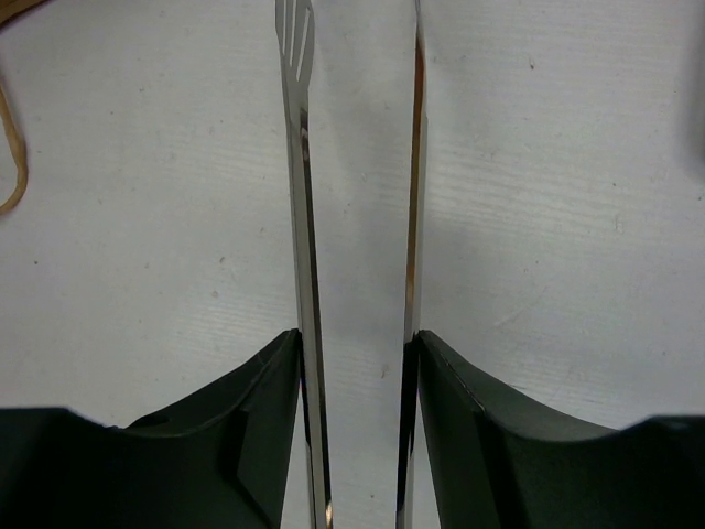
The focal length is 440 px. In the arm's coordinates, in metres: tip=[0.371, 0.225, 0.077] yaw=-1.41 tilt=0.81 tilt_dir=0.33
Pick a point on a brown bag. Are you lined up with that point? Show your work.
Brown bag: at (15, 142)
Where the gripper would land if lowered straight down: (382, 297)
Offset right in the image ≈ -0.201 m
Offset up in the image ≈ 0.081 m
Image right, in the arm's axes = (cos(yaw), sin(yaw)) = (cos(-1.41), sin(-1.41)) = (0.160, -0.987)
Image up, in the arm's axes = (-sin(yaw), cos(yaw)) = (0.987, 0.160)
Move = offset right * image right + offset up * image up = -0.201 * (0.160, -0.987) + 0.081 * (0.987, 0.160) = (0.048, 0.211) m
New position = tip + move = (0.371, 0.225) + (0.048, 0.211) = (0.419, 0.436) m
Distance to move = sqrt(0.048^2 + 0.211^2) = 0.216 m
Lined up (within 0.02 m)? 0.216 >= 0.02, so no
